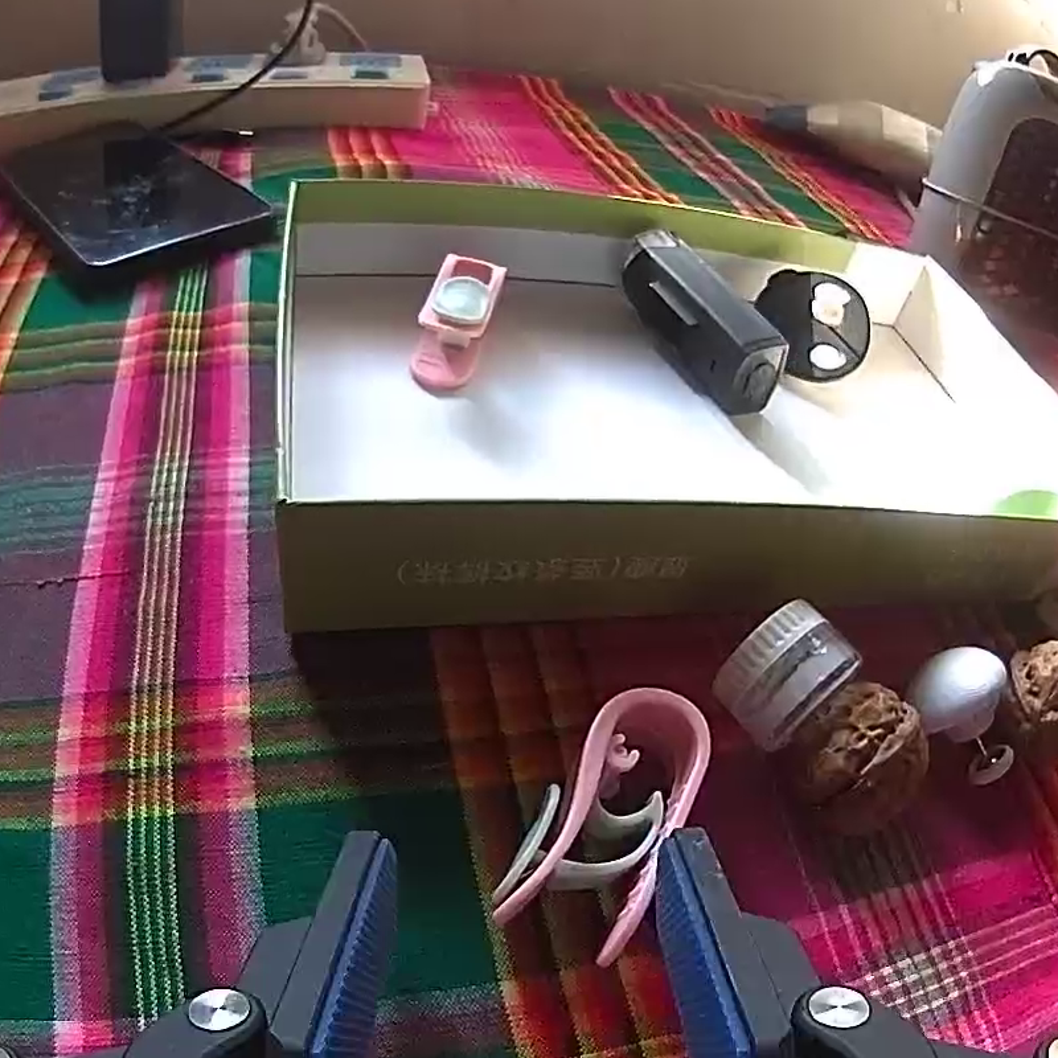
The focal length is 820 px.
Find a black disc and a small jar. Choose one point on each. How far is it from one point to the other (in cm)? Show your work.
Black disc: at (817, 325), depth ≈ 23.9 cm
Small jar: at (791, 673), depth ≈ 14.8 cm
Difference in the image plane ≈ 11.9 cm
Depth difference = 23.9 - 14.8 = 9.1 cm
Straight-line distance = sqrt(difference in the image plane^2 + depth difference^2) = sqrt(11.9^2 + 9.1^2) = 15.0 cm
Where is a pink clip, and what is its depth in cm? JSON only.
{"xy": [632, 806], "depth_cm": 14.3}
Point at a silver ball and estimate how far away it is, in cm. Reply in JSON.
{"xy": [959, 689], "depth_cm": 15.8}
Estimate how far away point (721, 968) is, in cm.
8.7
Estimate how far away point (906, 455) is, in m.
0.241
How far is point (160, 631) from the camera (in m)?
0.155
